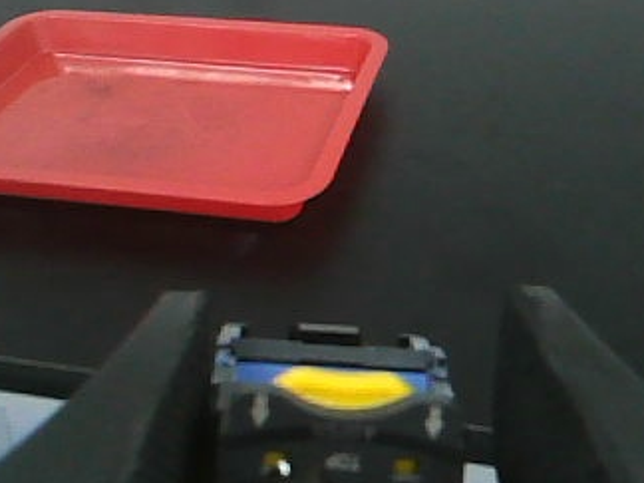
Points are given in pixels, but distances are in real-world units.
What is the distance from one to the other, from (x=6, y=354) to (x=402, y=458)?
1.589ft

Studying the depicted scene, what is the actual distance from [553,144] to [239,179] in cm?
22.2

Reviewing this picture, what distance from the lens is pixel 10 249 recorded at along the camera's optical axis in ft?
2.03

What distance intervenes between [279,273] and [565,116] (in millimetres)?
268

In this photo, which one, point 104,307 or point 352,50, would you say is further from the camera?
point 352,50

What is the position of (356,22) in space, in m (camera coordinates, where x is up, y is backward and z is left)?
(0.198, -0.875, -0.032)

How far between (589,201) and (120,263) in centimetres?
29.6

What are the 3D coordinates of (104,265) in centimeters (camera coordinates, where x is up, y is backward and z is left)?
(-1.4, -60.0, 12.9)

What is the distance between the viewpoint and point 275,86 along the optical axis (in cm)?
77.6

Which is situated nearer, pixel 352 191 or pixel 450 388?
pixel 450 388

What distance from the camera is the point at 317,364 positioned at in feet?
0.33

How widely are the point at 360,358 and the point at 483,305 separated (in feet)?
1.48

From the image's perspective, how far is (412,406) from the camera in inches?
3.61

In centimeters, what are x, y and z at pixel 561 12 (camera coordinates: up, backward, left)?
(20.8, -87.5, -21.9)

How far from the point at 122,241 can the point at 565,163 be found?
11.72 inches

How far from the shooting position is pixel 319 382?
3.77 inches

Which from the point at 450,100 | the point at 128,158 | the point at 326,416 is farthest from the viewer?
the point at 450,100

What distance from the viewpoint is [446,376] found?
0.10 m

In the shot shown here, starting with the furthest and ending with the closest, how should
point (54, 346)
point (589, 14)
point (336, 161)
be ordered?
point (589, 14), point (336, 161), point (54, 346)

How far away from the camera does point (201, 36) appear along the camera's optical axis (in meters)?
0.81

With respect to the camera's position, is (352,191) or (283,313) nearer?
(283,313)

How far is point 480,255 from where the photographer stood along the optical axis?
59.0cm

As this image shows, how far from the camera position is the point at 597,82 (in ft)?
2.49
